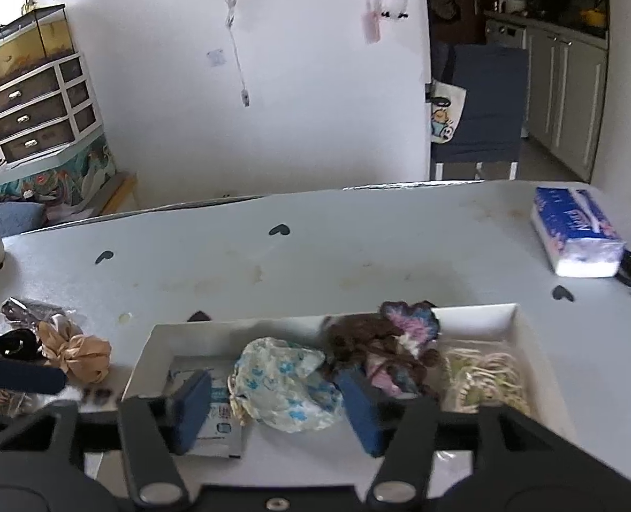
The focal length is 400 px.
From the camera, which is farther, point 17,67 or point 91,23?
point 91,23

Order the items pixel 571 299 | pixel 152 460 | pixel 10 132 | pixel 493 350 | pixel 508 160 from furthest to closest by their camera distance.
pixel 508 160 > pixel 10 132 > pixel 571 299 > pixel 493 350 > pixel 152 460

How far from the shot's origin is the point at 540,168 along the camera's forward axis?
2.090m

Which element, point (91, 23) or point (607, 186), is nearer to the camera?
point (91, 23)

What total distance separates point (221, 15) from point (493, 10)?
249.6cm

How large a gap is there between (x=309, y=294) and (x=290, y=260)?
0.221 ft

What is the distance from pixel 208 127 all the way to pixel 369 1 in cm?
69.6

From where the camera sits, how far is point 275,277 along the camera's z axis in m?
0.448

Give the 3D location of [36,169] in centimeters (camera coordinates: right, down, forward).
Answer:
(-88.7, -29.6, 103.0)

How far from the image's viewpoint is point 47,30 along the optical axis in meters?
0.895

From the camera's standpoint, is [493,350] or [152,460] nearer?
[152,460]

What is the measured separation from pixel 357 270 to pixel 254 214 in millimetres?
194

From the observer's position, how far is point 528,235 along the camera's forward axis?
45.9 cm

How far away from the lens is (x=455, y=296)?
0.395 m

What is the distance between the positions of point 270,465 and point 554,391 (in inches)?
8.59

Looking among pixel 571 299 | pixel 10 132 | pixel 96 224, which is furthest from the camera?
pixel 10 132

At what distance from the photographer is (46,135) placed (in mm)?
1041

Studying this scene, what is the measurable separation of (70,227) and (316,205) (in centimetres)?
43.3

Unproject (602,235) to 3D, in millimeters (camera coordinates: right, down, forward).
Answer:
(321, -28, 359)

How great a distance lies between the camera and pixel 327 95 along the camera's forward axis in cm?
125.3

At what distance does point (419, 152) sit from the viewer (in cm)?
139.2

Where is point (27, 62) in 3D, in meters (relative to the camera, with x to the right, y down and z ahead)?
(-0.908, -0.651, 0.920)

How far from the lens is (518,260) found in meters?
0.425
